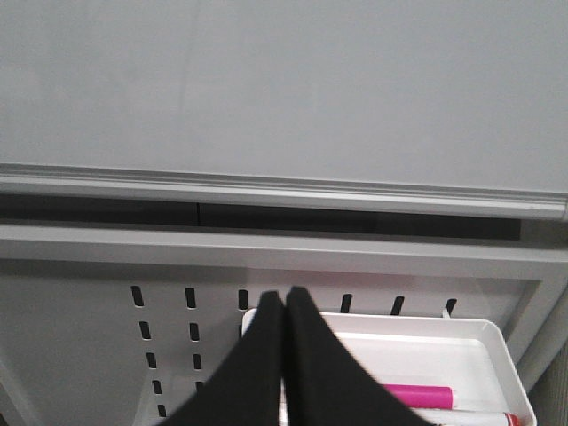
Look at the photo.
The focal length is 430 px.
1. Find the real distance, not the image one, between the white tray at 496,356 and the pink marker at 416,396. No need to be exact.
roughly 74 mm
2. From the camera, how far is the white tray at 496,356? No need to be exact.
roughly 323 mm
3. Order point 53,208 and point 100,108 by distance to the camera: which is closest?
point 100,108
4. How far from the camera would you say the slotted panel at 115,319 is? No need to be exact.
roughly 347 mm
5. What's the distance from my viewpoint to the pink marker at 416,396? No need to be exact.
roughly 295 mm
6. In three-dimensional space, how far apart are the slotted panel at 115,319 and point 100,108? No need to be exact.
roughly 185 mm
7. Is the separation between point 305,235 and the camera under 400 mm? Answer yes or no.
yes
